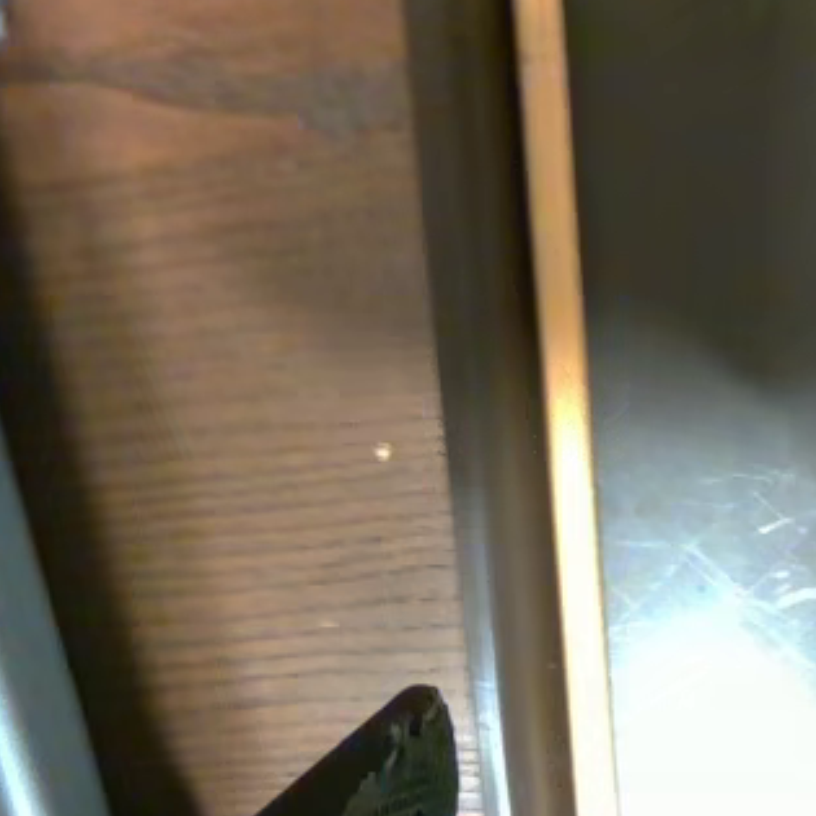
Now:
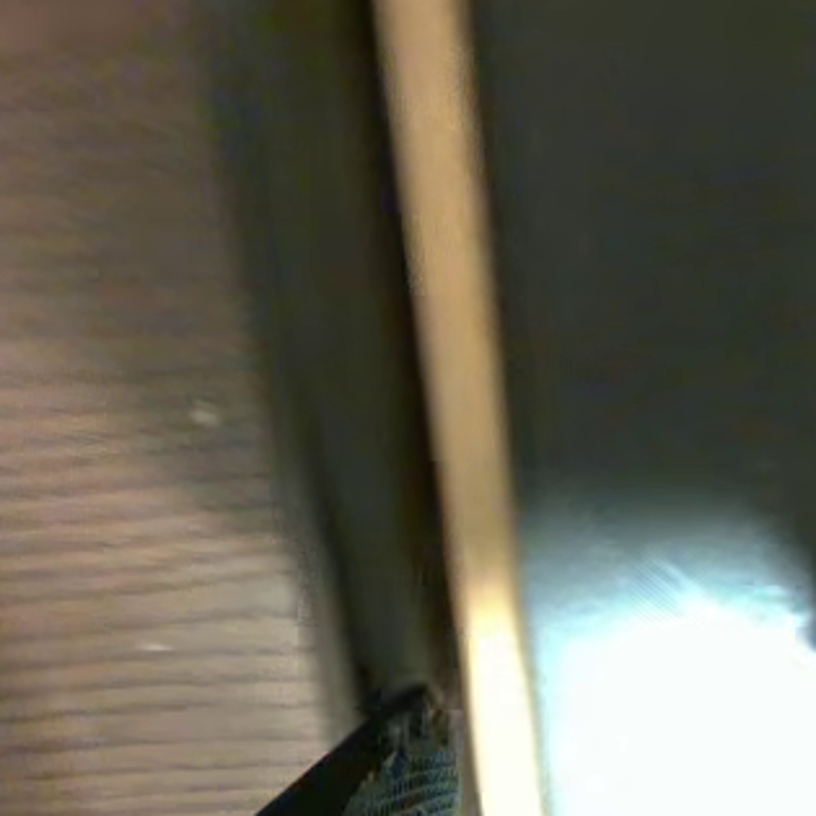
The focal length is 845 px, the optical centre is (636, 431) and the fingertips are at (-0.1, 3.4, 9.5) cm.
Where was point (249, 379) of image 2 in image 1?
[416, 427]
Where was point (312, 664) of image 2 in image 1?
[449, 638]
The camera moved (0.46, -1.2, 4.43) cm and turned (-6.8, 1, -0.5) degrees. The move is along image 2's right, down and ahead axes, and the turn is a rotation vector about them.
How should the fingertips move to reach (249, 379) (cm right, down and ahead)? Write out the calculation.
Match in image 1: (416, 427)
Lens distortion: small
Corrected for the turn = (416, 427) rotated by (6.8, -1, 0.5) degrees = (399, 324)
Parallax in x = 399 - 249 = 150 px
Pixels from centre = 399 - 636 = -237 px
Depth = (focal length * move right - pixels from centre * move ahead) / parallax = (845 * 0.46 - (-237) * 4.43) / 150 = (388.7 - (-1049.91)) / 150 = 1438.61 / 150 = 9.6 cm
Right of the camera = (x - centre x) * depth / focal length = (249 - 636) * 9.6 / 845 = -4.4 cm
Down from the camera = (y - centre y) * depth / focal length = (379 - 431) * 9.6 / 845 = -0.6 cm
From the fingertips = (right, down, depth) - fingertips = (-4.4, -0.6, 9.6) - (-0.1, 3.4, 9.5) = (-4.3, -4.0, 0.1) cm
If I closed now, would that point be between the fingertips? no
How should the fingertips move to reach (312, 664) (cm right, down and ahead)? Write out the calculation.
Match in image 1: (449, 638)
Lens distortion: small
Corrected for the turn = (449, 638) rotated by (6.8, -1, 0.5) degrees = (436, 533)
Parallax in y = 533 - 664 = -131 px
Pixels from centre = 533 - 431 = 102 px
Depth = (focal length * move down - pixels from centre * move ahead) / parallax = (845 * (-1.2) - 102 * 4.43) / (-131) = (-1014 - 451.86) / (-131) = -1465.86 / (-131) = 11.2 cm
Right of the camera = (x - centre x) * depth / focal length = (312 - 636) * 11.2 / 845 = -4.3 cm
Down from the camera = (y - centre y) * depth / focal length = (664 - 431) * 11.2 / 845 = 3.1 cm
From the fingertips = (right, down, depth) - fingertips = (-4.3, 3.1, 11.2) - (-0.1, 3.4, 9.5) = (-4.2, -0.3, 1.7) cm
If I closed now, would that point be between the fingertips? no
